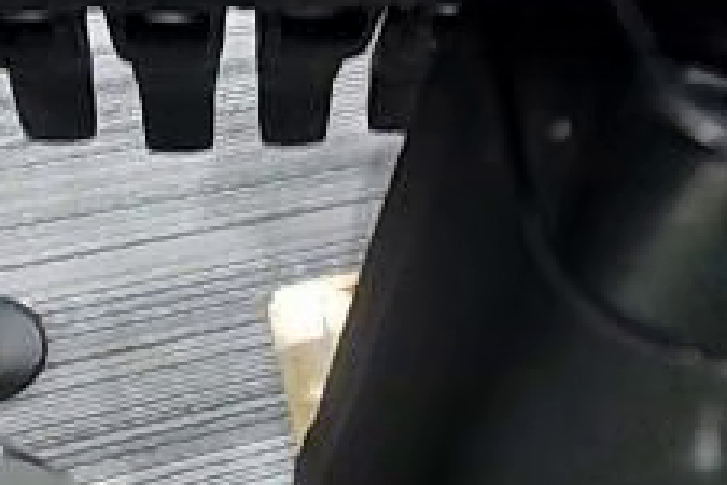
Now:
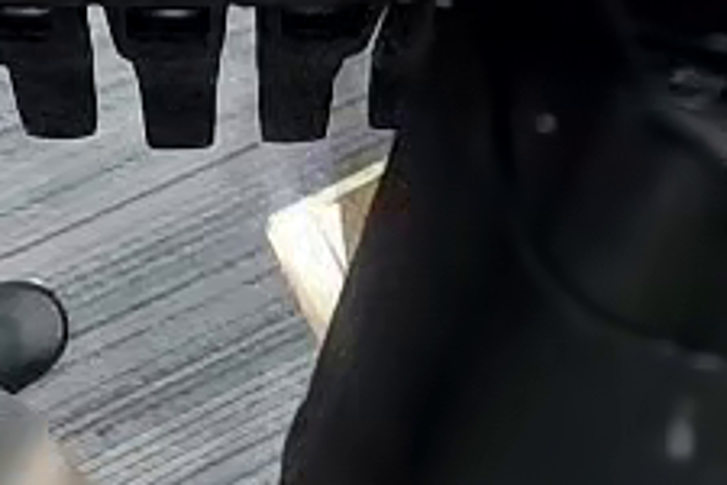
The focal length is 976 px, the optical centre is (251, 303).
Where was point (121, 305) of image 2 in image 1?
[106, 345]
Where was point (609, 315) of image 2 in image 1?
on the gripper
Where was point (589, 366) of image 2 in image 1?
on the gripper
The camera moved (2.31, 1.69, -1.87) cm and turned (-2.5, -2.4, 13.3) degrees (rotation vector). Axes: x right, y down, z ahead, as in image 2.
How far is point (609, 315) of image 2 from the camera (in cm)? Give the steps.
Same point in image 1: it moves with the camera, so can't triangulate
Estimated depth ≈ 4.8 cm
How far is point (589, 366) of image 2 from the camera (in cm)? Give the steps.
Same point in image 1: it moves with the camera, so can't triangulate
Estimated depth ≈ 5.0 cm
